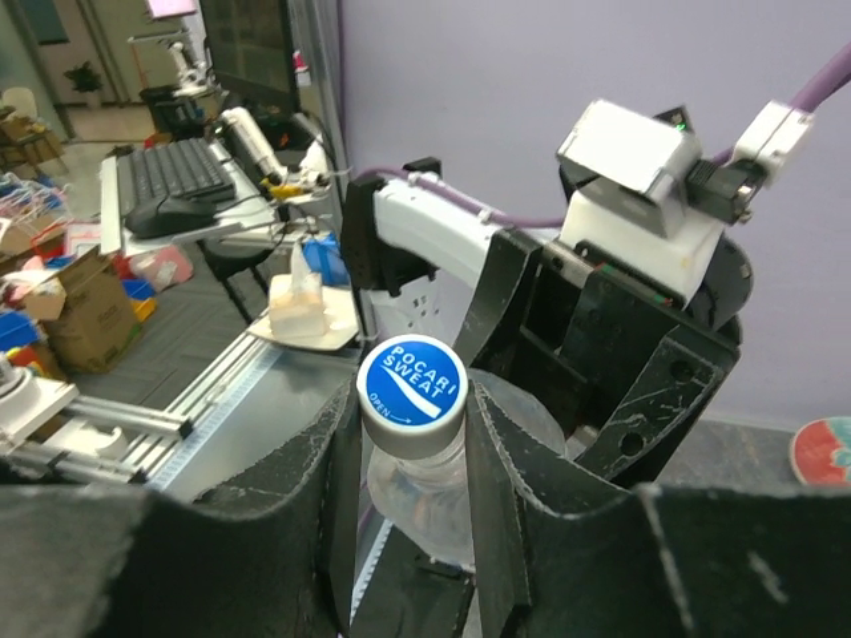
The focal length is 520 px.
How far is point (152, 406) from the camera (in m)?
2.21
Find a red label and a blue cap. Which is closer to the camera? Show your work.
Red label: pixel (819, 451), depth ~ 69.2 cm
Blue cap: pixel (412, 379), depth ~ 13.5 cm
Compare the depths: 13.5 < 69.2
Closer: blue cap
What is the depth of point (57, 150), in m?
4.37
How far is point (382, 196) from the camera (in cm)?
45.6
